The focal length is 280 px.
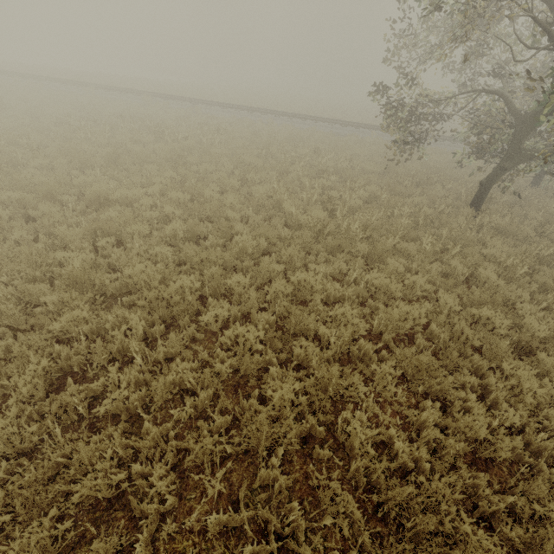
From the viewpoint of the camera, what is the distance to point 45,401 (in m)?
3.83

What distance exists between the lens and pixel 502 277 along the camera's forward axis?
7.54m

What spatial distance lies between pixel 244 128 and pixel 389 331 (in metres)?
16.6

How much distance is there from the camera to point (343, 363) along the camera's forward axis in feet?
16.1

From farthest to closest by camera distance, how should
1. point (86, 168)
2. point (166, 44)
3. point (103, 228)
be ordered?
point (166, 44)
point (86, 168)
point (103, 228)

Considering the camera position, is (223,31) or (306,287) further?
(223,31)

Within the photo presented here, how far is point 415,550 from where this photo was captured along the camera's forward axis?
296 centimetres

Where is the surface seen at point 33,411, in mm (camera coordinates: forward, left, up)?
(3457, 3041, -1680)

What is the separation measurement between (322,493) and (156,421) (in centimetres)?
234

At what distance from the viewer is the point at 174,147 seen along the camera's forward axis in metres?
12.8

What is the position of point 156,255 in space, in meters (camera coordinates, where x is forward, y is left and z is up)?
(6.71, 2.92, 0.51)

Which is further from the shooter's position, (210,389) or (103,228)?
(103,228)

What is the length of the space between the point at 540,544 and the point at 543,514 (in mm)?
535

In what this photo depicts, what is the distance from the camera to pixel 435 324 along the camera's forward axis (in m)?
5.66

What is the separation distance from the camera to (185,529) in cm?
298

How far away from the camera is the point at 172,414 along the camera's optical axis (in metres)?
3.90

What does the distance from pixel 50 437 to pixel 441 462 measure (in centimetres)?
504

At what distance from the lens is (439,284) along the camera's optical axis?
6914 millimetres

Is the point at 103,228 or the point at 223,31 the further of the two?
the point at 223,31

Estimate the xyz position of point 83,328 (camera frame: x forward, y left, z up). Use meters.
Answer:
(4.16, 2.91, -0.77)

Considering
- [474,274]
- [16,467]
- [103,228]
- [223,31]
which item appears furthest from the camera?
[223,31]

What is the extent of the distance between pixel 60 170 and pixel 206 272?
784 centimetres
